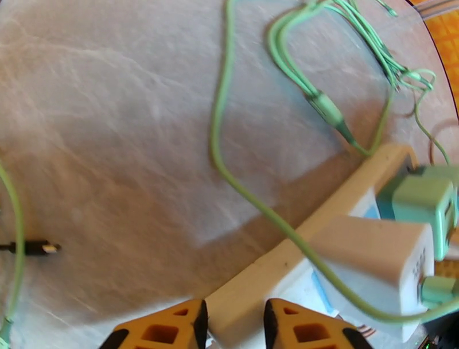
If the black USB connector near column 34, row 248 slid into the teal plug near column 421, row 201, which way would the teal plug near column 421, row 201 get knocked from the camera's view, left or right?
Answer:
Right
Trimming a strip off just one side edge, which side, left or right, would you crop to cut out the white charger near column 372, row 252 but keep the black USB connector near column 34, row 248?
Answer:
Right
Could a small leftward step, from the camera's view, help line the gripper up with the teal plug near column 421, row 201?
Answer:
No
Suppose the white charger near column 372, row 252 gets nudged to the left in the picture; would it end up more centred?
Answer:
Yes
